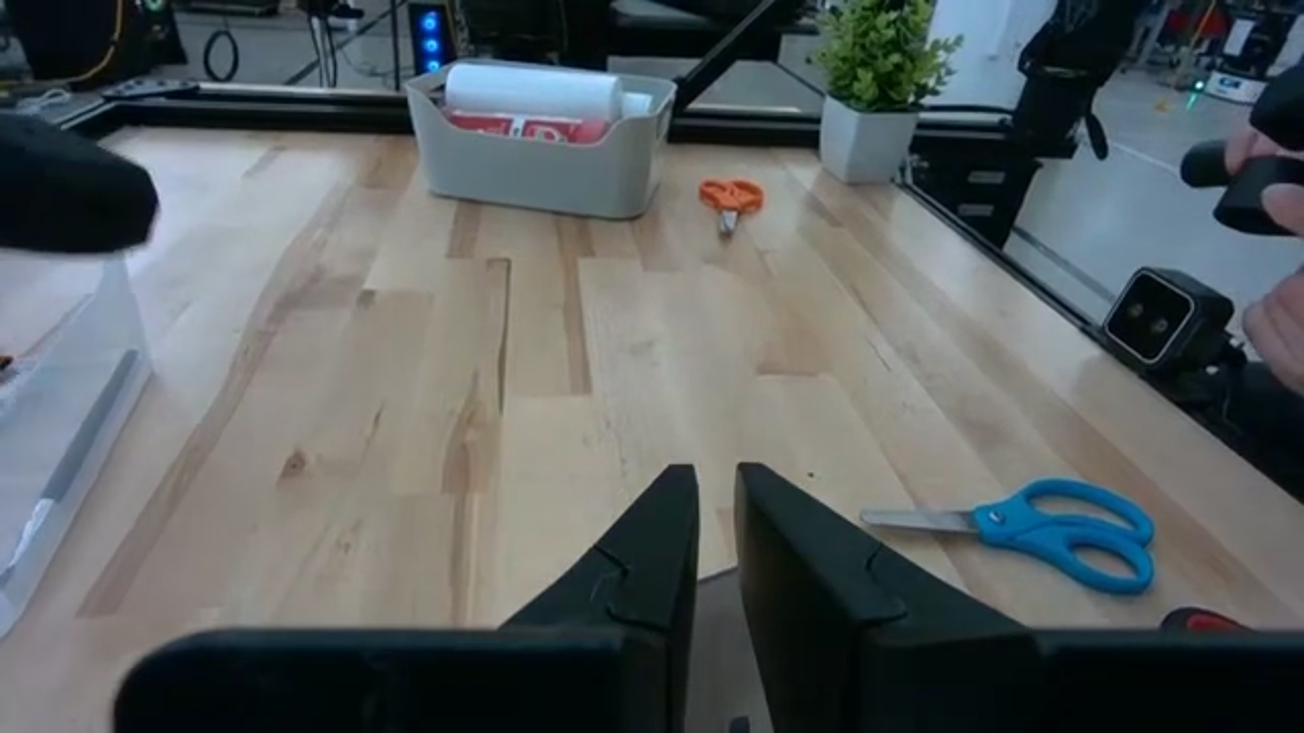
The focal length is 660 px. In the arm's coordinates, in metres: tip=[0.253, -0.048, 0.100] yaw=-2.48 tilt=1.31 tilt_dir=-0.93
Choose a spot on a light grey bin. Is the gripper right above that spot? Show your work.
Light grey bin: pixel (534, 149)
Going straight down, the gripper lands: below the picture
Gap right in the picture ≈ -0.099 m
Gap up in the picture ≈ 0.418 m
Picture right, in the arm's axes = (cos(yaw), sin(yaw)) = (cos(-2.48), sin(-2.48)) = (-0.789, -0.614)
Picture up, in the arm's axes = (-sin(yaw), cos(yaw)) = (0.614, -0.789)
Move = gap right × picture right + gap up × picture up = -0.099 × (-0.789, -0.614) + 0.418 × (0.614, -0.789) = (0.335, -0.269) m
Target = tip + move = (0.253, -0.048) + (0.335, -0.269) = (0.588, -0.317) m
Length of the move = √(0.335² + (-0.269)²) = 0.430 m
Lined up (within 0.02 m)? 0.430 ≥ 0.02, so no
